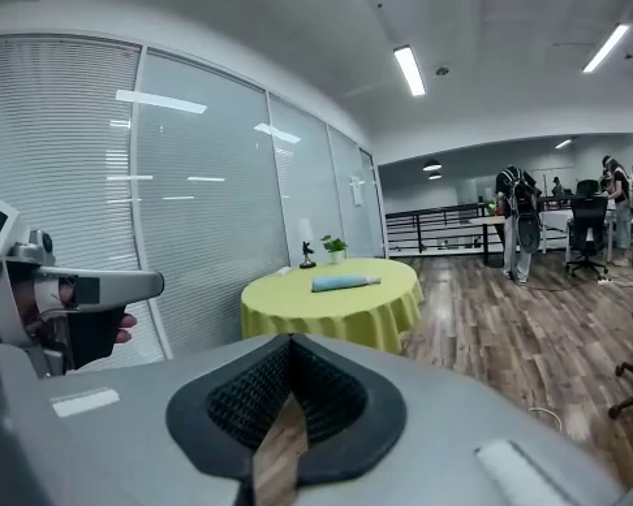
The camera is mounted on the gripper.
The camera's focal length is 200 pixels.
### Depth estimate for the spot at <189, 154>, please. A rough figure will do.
~1.0 m

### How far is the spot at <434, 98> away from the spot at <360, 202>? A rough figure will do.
~2.8 m

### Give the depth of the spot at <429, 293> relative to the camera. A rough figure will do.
~2.5 m

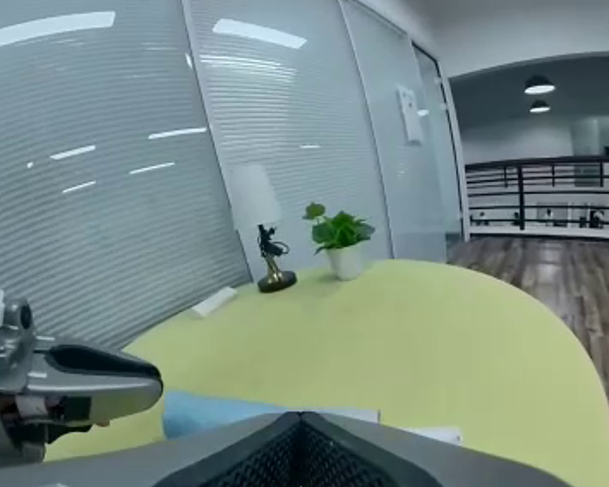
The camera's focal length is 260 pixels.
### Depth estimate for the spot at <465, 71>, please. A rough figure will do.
~2.7 m

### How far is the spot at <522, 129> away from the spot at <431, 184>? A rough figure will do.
~2.1 m

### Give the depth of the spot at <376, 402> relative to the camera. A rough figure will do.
~0.3 m

